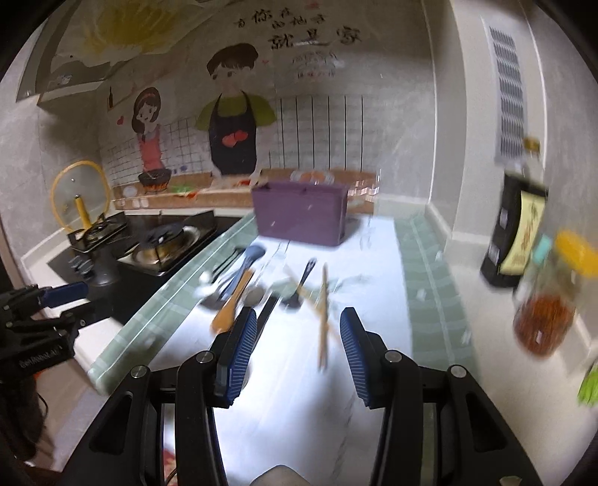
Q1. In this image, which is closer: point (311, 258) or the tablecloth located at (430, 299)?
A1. tablecloth located at (430, 299)

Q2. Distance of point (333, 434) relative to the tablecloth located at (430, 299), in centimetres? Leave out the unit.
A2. 23.3

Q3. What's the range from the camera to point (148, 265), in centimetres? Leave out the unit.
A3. 40.2

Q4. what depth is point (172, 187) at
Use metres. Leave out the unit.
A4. 0.728

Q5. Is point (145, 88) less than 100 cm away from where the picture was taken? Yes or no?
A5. yes

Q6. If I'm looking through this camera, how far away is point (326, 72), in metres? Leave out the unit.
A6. 0.425

